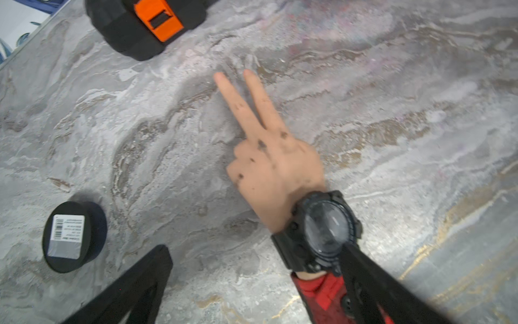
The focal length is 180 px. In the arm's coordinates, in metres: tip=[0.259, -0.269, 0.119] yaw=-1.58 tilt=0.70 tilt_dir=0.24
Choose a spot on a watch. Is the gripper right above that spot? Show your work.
Watch: pixel (325, 233)
Spot straight below the gripper: (270, 232)
Error right in the picture ≈ 0.042 m
Error up in the picture ≈ 0.004 m
Picture right, in the arm's axes = (cos(yaw), sin(yaw)) = (cos(-1.58), sin(-1.58)) = (-0.009, -1.000)
Picture up, in the arm's axes = (-sin(yaw), cos(yaw)) = (1.000, -0.009)
Move = error right × picture right + error up × picture up = 0.042 × (-0.009, -1.000) + 0.004 × (1.000, -0.009) = (0.004, -0.042) m
New position = tip + move = (0.259, -0.269) + (0.004, -0.042) = (0.263, -0.311) m
Distance to move = √(0.004² + (-0.042)²) = 0.042 m
Lined up (within 0.02 m)? 0.042 ≥ 0.02, so no
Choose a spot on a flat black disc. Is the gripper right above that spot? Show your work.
Flat black disc: pixel (70, 239)
Spot straight below the gripper: (270, 232)
Error right in the picture ≈ -0.260 m
Error up in the picture ≈ -0.021 m
Picture right, in the arm's axes = (cos(yaw), sin(yaw)) = (cos(-1.58), sin(-1.58)) = (-0.009, -1.000)
Picture up, in the arm's axes = (-sin(yaw), cos(yaw)) = (1.000, -0.009)
Move = error right × picture right + error up × picture up = -0.260 × (-0.009, -1.000) + (-0.021) × (1.000, -0.009) = (-0.019, 0.260) m
New position = tip + move = (0.259, -0.269) + (-0.019, 0.260) = (0.240, -0.009) m
Distance to move = √((-0.019)² + 0.260²) = 0.261 m
Lined up (within 0.02 m)? 0.261 ≥ 0.02, so no
